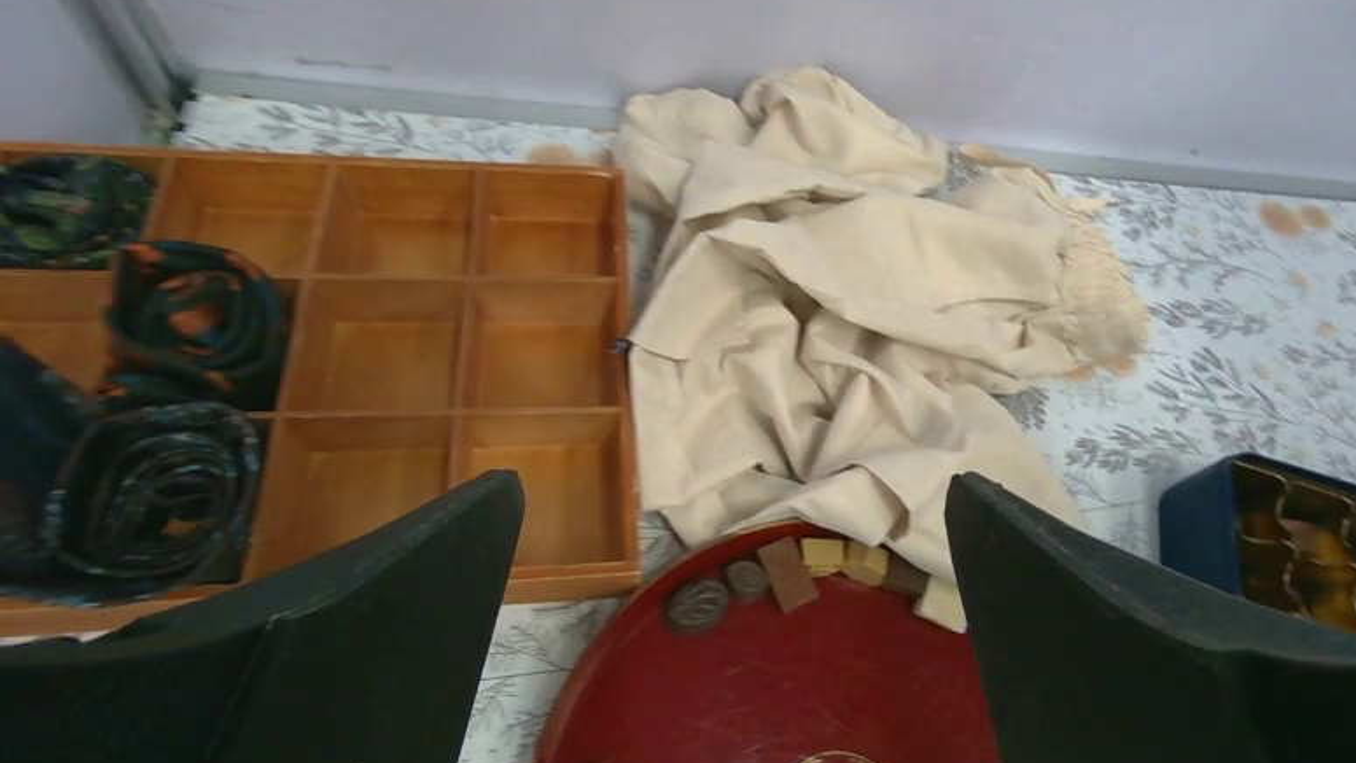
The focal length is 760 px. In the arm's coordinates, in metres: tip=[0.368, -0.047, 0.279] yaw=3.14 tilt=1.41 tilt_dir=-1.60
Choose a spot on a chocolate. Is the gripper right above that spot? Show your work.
Chocolate: pixel (697, 604)
Going straight down, the gripper lands at: (648, 691)
Offset right in the picture ~ 0.022 m
Offset up in the picture ~ 0.042 m
Picture right, in the arm's axes = (cos(yaw), sin(yaw)) = (cos(3.14), sin(3.14)) = (-1.000, 0.002)
Picture up, in the arm's axes = (-sin(yaw), cos(yaw)) = (-0.002, -1.000)
Move = offset right * picture right + offset up * picture up = 0.022 * (-1.000, 0.002) + 0.042 * (-0.002, -1.000) = (-0.022, -0.042) m
Target = tip + move = (0.368, -0.047) + (-0.022, -0.042) = (0.346, -0.089) m
Distance to move = sqrt((-0.022)**2 + (-0.042)**2) = 0.047 m
Lined up (within 0.02 m)? 0.047 >= 0.02, so no
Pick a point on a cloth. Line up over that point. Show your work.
Cloth: pixel (863, 303)
Going straight down, the gripper lands at: (648, 691)
Offset right in the picture ~ 0.107 m
Offset up in the picture ~ 0.206 m
Picture right, in the arm's axes = (cos(yaw), sin(yaw)) = (cos(3.14), sin(3.14)) = (-1.000, 0.002)
Picture up, in the arm's axes = (-sin(yaw), cos(yaw)) = (-0.002, -1.000)
Move = offset right * picture right + offset up * picture up = 0.107 * (-1.000, 0.002) + 0.206 * (-0.002, -1.000) = (-0.107, -0.206) m
Target = tip + move = (0.368, -0.047) + (-0.107, -0.206) = (0.261, -0.253) m
Distance to move = sqrt((-0.107)**2 + (-0.206)**2) = 0.232 m
Lined up already (within 0.02 m)? 0.232 >= 0.02, so no
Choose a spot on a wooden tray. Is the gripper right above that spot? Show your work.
Wooden tray: pixel (503, 373)
Going straight down, the gripper lands at: (648, 691)
Offset right in the picture ~ -0.096 m
Offset up in the picture ~ 0.173 m
Picture right, in the arm's axes = (cos(yaw), sin(yaw)) = (cos(3.14), sin(3.14)) = (-1.000, 0.002)
Picture up, in the arm's axes = (-sin(yaw), cos(yaw)) = (-0.002, -1.000)
Move = offset right * picture right + offset up * picture up = -0.096 * (-1.000, 0.002) + 0.173 * (-0.002, -1.000) = (0.096, -0.173) m
Target = tip + move = (0.368, -0.047) + (0.096, -0.173) = (0.464, -0.220) m
Distance to move = sqrt(0.096**2 + (-0.173)**2) = 0.198 m
Lined up (within 0.02 m)? 0.198 >= 0.02, so no
